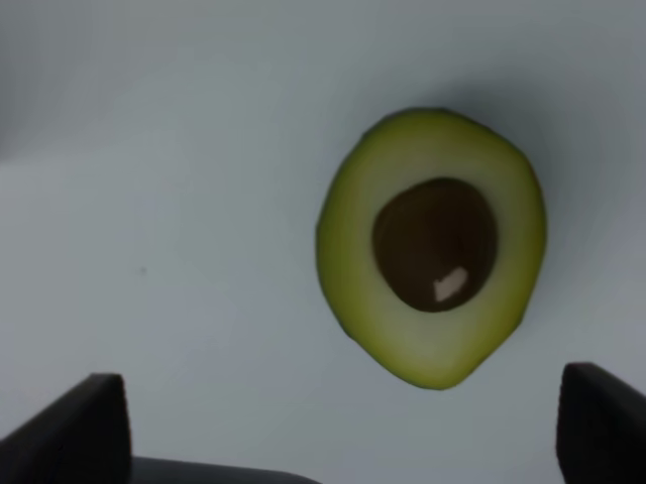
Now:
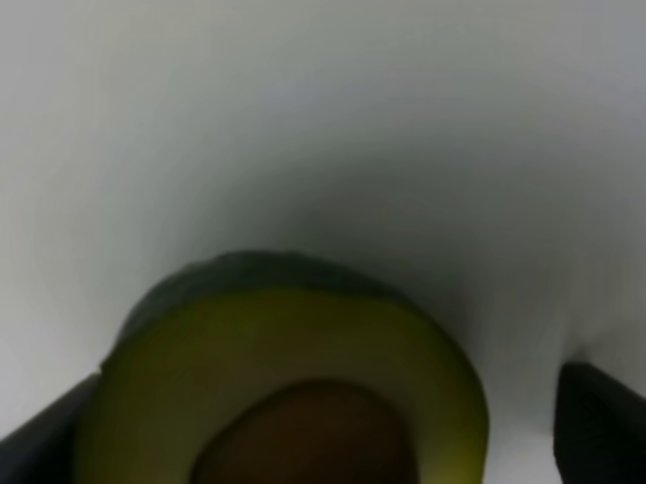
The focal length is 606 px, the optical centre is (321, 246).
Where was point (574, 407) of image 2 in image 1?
on the gripper
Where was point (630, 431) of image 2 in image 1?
on the gripper
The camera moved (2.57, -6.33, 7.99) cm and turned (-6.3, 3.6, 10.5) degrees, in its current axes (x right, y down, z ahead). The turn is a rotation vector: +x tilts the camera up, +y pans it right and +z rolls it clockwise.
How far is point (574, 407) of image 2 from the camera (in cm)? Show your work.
Match in image 1: it moves with the camera, so can't triangulate
Estimated depth ≈ 11.1 cm
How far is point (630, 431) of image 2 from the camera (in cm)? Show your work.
Match in image 1: it moves with the camera, so can't triangulate
Estimated depth ≈ 9.3 cm
